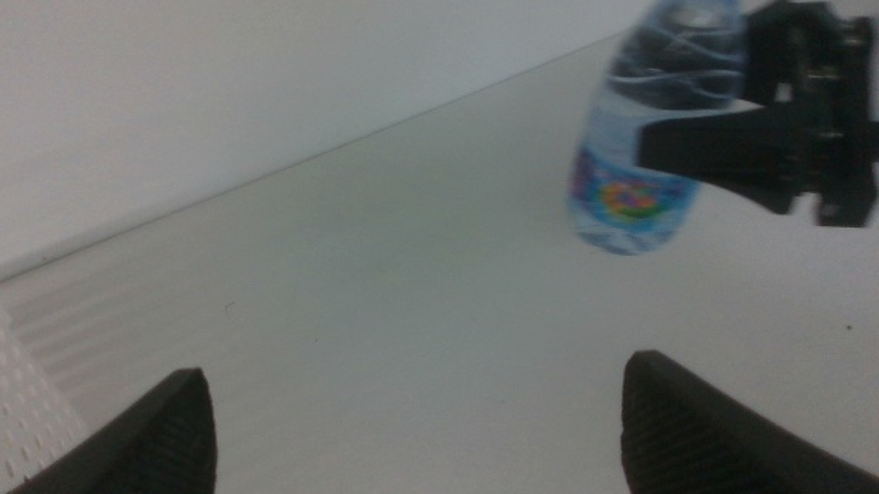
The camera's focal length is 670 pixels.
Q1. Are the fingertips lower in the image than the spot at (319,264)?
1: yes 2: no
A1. 1

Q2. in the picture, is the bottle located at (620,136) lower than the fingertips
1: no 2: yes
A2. 1

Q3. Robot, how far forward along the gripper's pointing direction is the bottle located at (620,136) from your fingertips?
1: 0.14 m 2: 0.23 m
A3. 2

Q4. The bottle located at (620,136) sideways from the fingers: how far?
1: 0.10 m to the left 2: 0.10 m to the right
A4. 2

